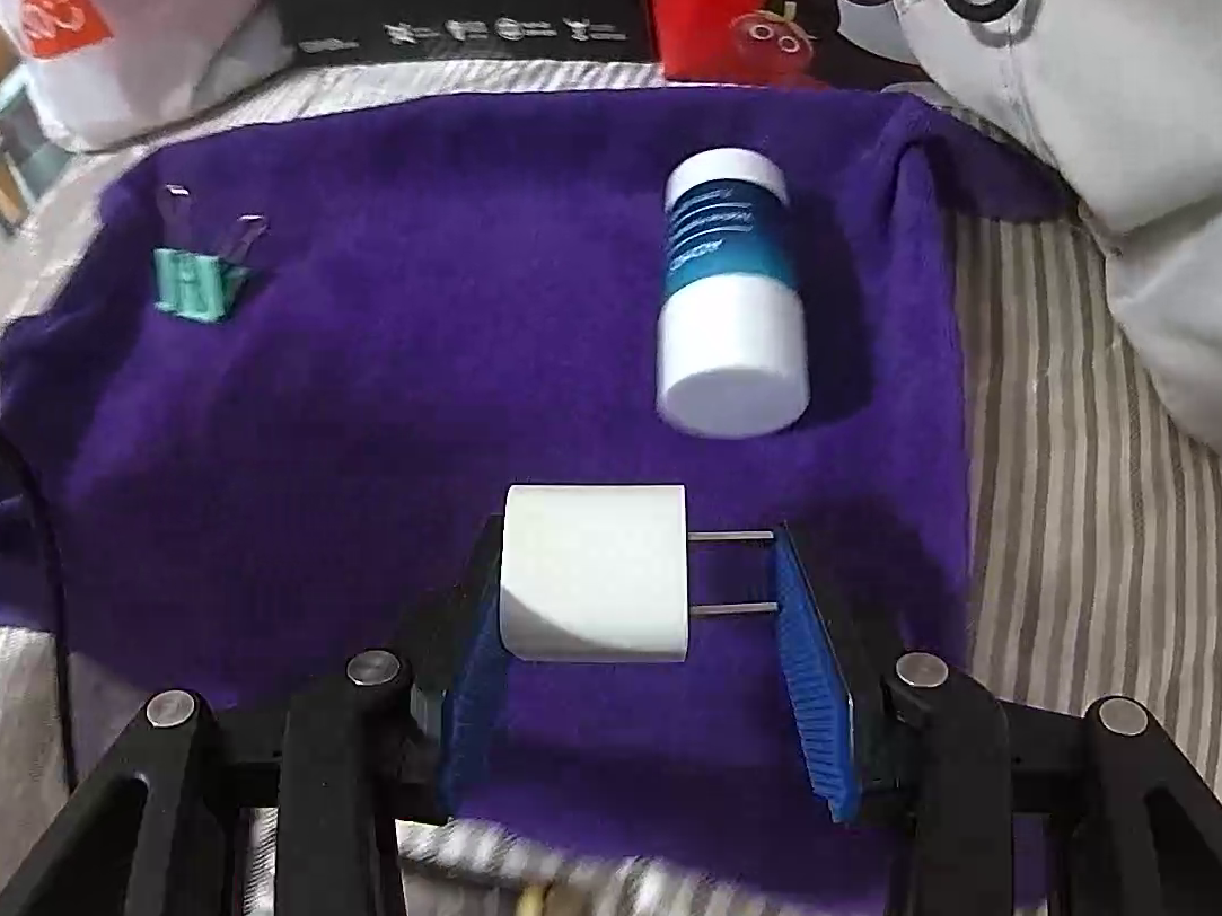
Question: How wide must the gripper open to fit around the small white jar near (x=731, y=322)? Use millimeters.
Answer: I'd say 32 mm.

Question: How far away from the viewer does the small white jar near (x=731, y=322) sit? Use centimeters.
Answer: 15.8 cm from the camera.

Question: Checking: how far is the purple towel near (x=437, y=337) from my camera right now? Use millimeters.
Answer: Close to 211 mm.

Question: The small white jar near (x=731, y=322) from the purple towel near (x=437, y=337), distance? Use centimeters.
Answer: About 10.1 cm apart.

